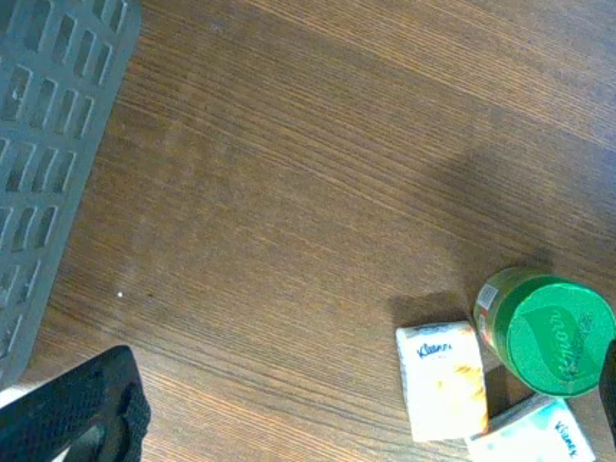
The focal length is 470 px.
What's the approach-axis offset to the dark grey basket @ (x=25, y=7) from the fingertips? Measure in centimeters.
The remaining forward travel before the fingers are even with the dark grey basket @ (x=25, y=7) is 16.4 cm.
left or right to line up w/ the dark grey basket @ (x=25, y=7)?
Relative to the end effector, the dark grey basket @ (x=25, y=7) falls on the left.
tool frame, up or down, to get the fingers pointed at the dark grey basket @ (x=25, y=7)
In the gripper's frame, the vertical direction toward the dark grey basket @ (x=25, y=7) is up.
